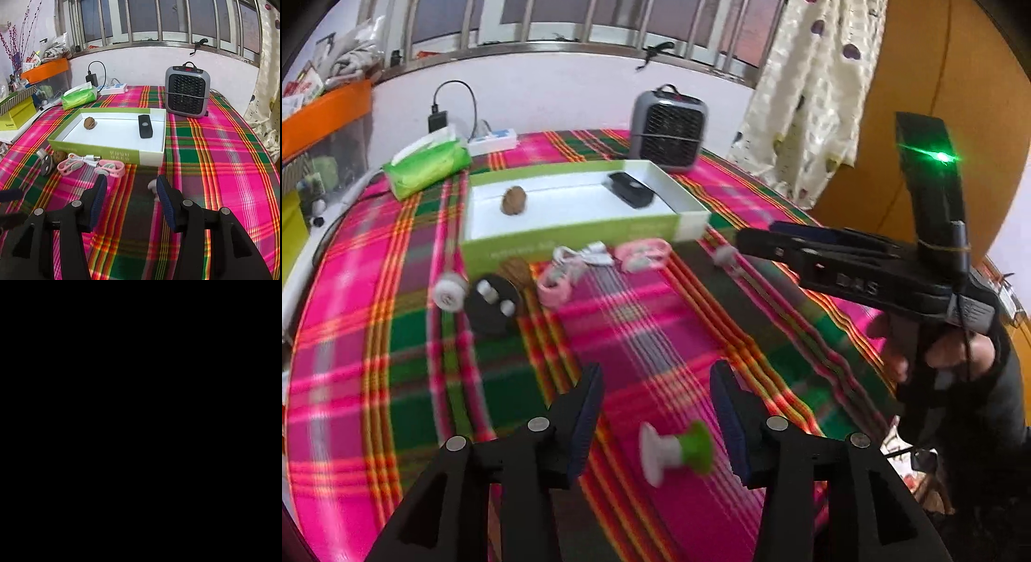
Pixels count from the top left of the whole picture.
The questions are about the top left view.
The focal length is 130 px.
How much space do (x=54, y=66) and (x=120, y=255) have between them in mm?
728

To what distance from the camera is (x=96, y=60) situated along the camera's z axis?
57.3 cm

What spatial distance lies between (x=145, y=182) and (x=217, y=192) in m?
0.119

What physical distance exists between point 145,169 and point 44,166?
7.77 inches

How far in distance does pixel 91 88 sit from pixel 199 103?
383 millimetres

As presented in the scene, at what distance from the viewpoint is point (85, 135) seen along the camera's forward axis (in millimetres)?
298

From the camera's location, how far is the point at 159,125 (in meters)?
0.311

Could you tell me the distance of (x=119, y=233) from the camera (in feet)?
0.445

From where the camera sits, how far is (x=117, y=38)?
0.536 m

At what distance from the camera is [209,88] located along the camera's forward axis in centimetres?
27.7

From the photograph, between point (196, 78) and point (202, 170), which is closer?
point (202, 170)

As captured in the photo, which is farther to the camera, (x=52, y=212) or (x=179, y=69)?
(x=179, y=69)

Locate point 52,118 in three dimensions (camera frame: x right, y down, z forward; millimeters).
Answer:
(-307, -78, 391)

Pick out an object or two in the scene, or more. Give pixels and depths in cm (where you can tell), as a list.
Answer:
- walnut (90, 123): 30.4 cm
- box (97, 150): 21.9 cm
- pink cable clips (110, 167)
- nut (59, 155): 22.0 cm
- white cable (86, 159)
- black remote (145, 129): 26.8 cm

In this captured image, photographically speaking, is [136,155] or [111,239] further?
[136,155]

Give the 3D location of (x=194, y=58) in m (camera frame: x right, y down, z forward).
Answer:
(0.256, -0.375, 0.485)

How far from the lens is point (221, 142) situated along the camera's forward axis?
25.9 cm

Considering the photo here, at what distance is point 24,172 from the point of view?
0.209 m
